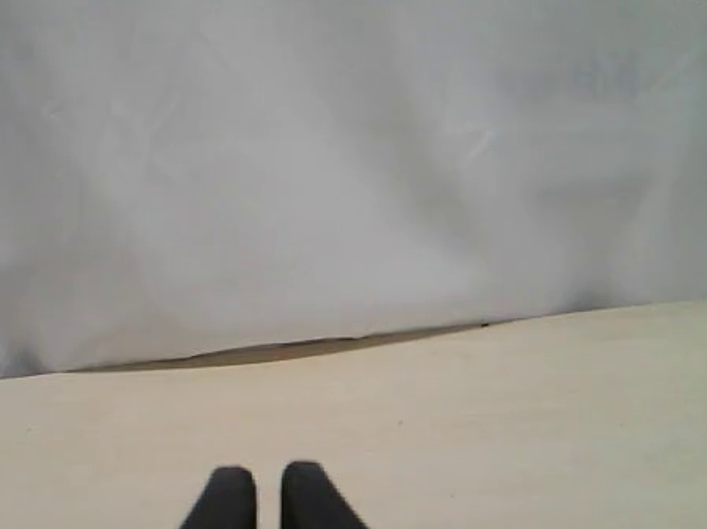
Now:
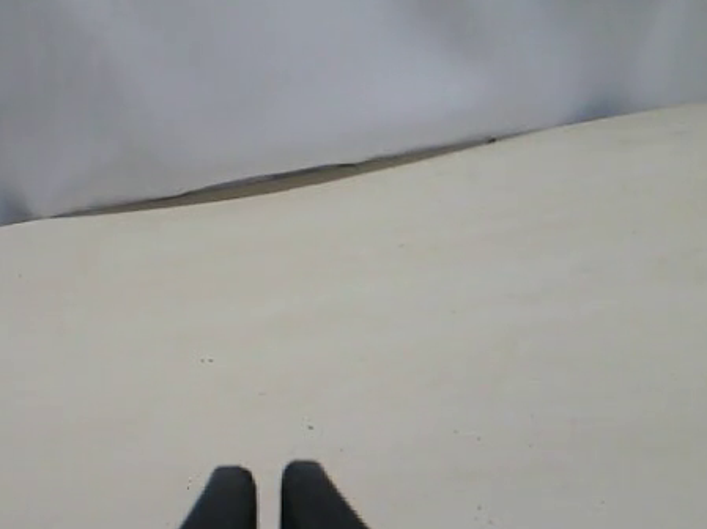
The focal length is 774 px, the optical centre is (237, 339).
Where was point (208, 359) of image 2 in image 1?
hidden
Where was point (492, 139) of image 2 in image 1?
[485, 323]
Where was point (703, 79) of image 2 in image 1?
[684, 278]
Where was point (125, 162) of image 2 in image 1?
[138, 324]
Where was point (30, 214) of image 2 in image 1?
[44, 368]
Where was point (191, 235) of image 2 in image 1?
[197, 397]
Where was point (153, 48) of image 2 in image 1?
[173, 225]
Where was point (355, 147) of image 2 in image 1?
[357, 322]
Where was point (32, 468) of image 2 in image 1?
out of view
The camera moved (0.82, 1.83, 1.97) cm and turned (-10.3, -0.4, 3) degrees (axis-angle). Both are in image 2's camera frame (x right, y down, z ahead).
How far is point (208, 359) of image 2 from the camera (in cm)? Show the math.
Match in image 1: hidden, so can't triangulate
Depth by eye ≈ 48.5 cm
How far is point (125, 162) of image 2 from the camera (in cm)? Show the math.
Match in image 1: (138, 324)
Lens distortion: small
Corrected for the turn = (138, 324) rotated by (10.3, 0.4, -3) degrees = (137, 188)
Parallax in y = 188 - 162 = 26 px
Pixels from centre = 188 - 339 = -151 px
Depth = (focal length * move down - pixels from centre * move ahead) / parallax = (774 * 1.83 - (-151) * 1.97) / 26 = (1416.42 - (-297.47)) / 26 = 1713.89 / 26 = 65.9 cm
